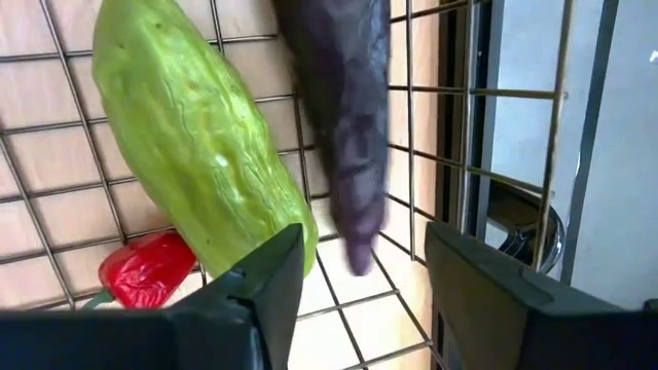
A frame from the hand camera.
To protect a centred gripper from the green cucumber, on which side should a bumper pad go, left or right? left
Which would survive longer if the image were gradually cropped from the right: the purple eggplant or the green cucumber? the green cucumber
